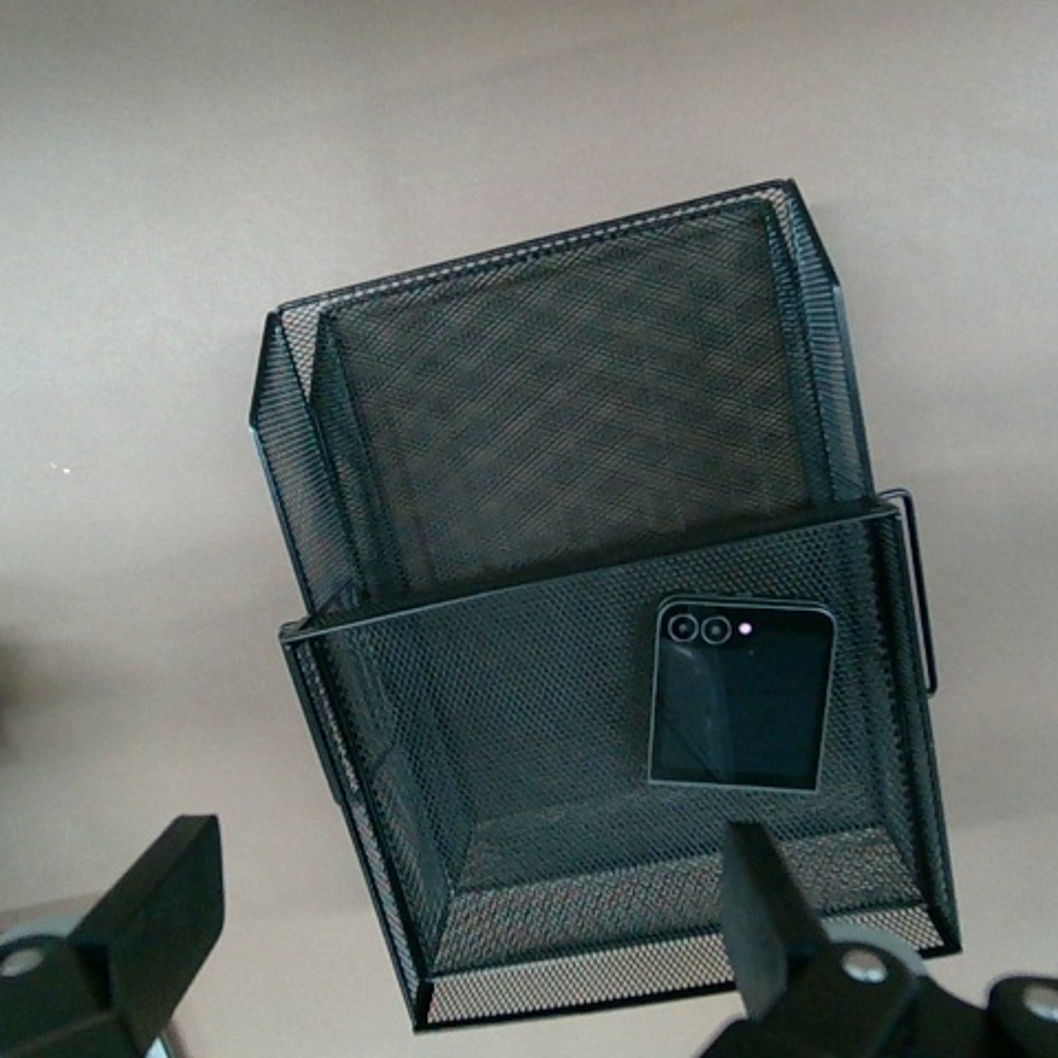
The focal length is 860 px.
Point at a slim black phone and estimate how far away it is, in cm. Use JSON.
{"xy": [739, 662], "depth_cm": 34.5}
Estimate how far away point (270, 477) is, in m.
0.36
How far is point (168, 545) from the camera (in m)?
0.51
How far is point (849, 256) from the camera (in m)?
0.44
